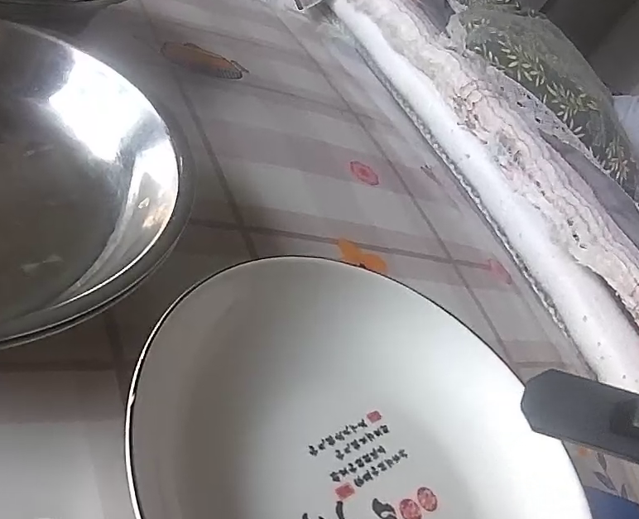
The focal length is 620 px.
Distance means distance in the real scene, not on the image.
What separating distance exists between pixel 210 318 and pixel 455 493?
0.108 meters

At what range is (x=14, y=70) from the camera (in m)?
0.242

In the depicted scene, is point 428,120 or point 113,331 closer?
point 113,331

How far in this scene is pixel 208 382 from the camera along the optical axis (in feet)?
0.577

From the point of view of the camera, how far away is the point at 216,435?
0.171m

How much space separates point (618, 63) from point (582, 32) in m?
0.532

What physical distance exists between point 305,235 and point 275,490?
0.493 feet

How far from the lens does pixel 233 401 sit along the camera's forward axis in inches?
7.12

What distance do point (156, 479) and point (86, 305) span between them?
0.163 ft

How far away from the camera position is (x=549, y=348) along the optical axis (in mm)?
367

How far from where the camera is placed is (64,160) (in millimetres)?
242

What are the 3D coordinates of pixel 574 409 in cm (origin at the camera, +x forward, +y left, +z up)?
(15.8, -7.2, -3.9)

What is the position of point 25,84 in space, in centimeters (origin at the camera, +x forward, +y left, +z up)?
(24.5, 12.7, 8.3)

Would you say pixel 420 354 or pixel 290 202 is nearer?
pixel 420 354

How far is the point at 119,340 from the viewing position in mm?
199

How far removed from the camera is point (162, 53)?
376 mm

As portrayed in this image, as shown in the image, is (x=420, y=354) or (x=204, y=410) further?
(x=420, y=354)

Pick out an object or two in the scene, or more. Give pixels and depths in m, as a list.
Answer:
- rolled white cloth (492, 153): 0.500 m
